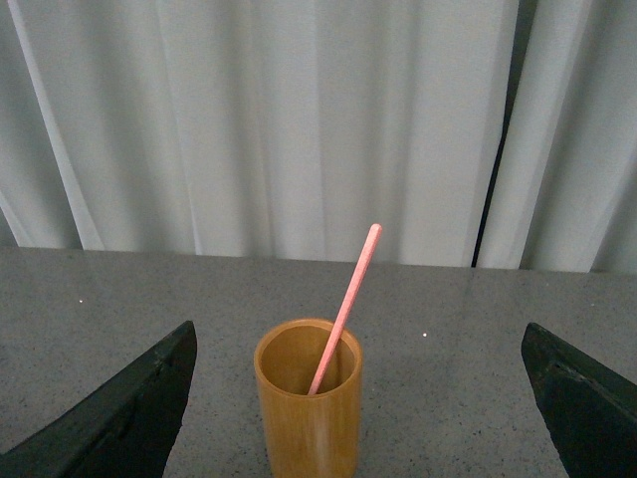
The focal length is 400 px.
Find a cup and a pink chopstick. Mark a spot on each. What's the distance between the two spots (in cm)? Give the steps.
Cup: pixel (311, 430), depth ≈ 27.6 cm
Pink chopstick: pixel (374, 231), depth ≈ 28.9 cm
Difference in the image plane ≈ 14.7 cm
Depth difference = 28.9 - 27.6 = 1.3 cm
Straight-line distance = √(difference in the image plane² + depth difference²) = √(14.7² + 1.3²) = 14.8 cm
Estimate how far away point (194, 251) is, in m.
0.686
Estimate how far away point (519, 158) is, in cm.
54.2
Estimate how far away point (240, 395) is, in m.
0.419
